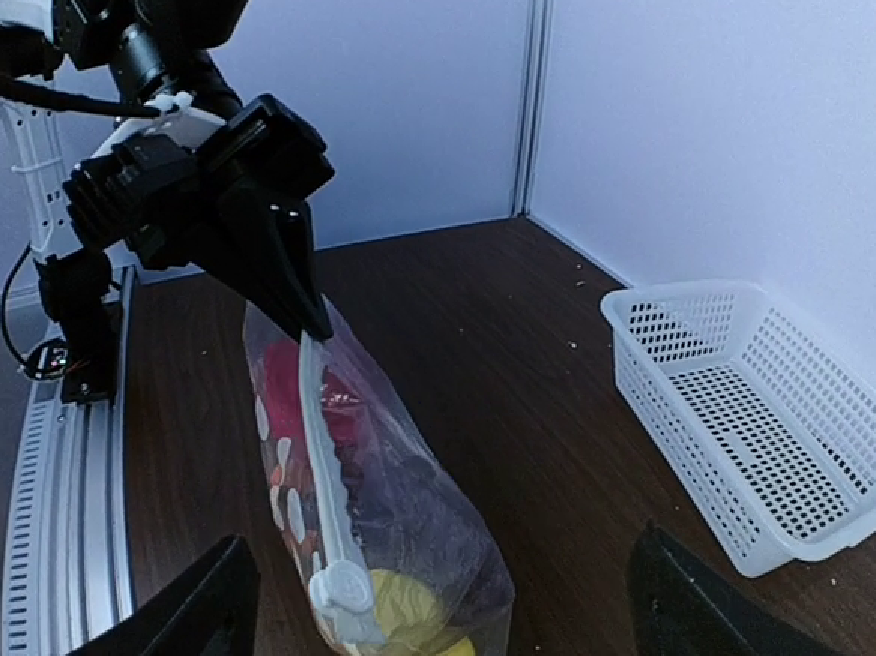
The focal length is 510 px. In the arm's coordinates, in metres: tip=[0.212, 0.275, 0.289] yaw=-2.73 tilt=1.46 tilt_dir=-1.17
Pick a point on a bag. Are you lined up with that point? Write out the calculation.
Bag: pixel (331, 472)
Spot straight below the gripper: below the image
Error right in the image ≈ -0.036 m
Error up in the image ≈ 0.063 m
Image right, in the arm's axes = (cos(yaw), sin(yaw)) = (cos(-2.73), sin(-2.73)) = (-0.916, -0.400)
Image up, in the arm's axes = (-sin(yaw), cos(yaw)) = (0.400, -0.916)
Move = error right · image right + error up · image up = -0.036 · (-0.916, -0.400) + 0.063 · (0.400, -0.916) = (0.058, -0.043) m
Target = tip + move = (0.212, 0.275) + (0.058, -0.043) = (0.270, 0.232) m
Distance to move = √(0.058² + (-0.043)²) = 0.072 m
Lined up (within 0.02 m)? 0.072 ≥ 0.02, so no
